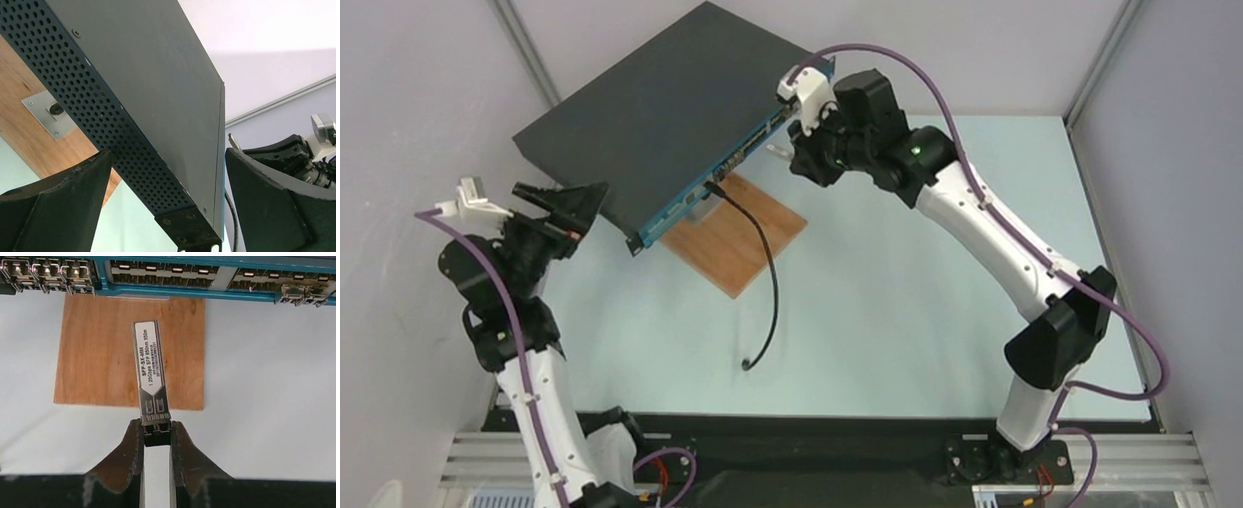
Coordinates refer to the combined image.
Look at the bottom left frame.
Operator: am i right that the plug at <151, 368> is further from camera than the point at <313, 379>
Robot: Nope.
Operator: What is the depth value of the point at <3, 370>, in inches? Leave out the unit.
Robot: 17.4
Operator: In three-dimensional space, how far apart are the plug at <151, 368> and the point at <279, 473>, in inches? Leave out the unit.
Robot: 14.7
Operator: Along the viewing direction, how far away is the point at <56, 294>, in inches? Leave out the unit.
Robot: 18.8
